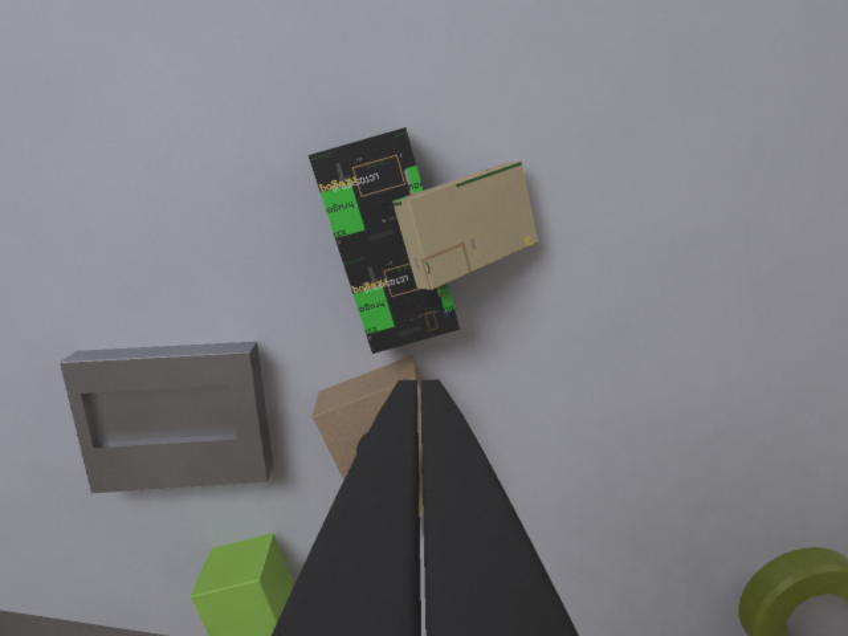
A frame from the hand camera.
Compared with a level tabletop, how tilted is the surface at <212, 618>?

0 degrees

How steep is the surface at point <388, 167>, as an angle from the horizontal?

0 degrees

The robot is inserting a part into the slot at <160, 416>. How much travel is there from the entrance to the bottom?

0.6 centimetres

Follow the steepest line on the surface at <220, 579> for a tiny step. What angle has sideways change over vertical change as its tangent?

0 degrees

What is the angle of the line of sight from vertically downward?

17 degrees

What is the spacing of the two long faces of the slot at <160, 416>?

3.4 centimetres

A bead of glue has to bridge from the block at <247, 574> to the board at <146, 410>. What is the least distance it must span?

4.8 centimetres

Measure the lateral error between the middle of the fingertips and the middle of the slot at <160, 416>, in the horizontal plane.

16.6 centimetres

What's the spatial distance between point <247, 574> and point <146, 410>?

11.2 centimetres

